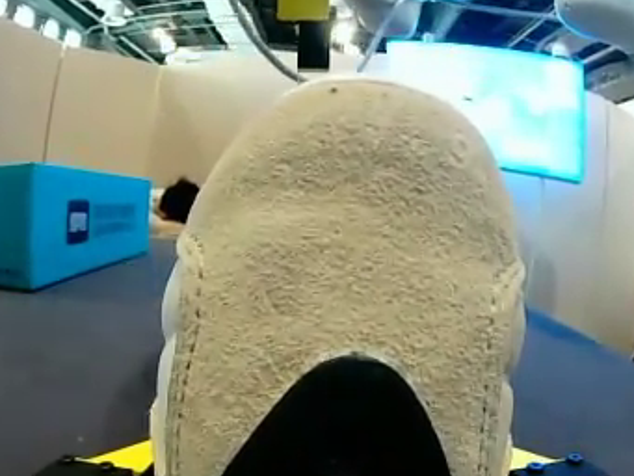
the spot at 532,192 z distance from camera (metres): 1.98
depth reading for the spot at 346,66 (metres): 2.19
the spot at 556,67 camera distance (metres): 1.60
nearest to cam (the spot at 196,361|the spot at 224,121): spot at 196,361
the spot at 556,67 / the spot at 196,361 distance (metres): 2.17
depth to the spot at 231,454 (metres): 0.05
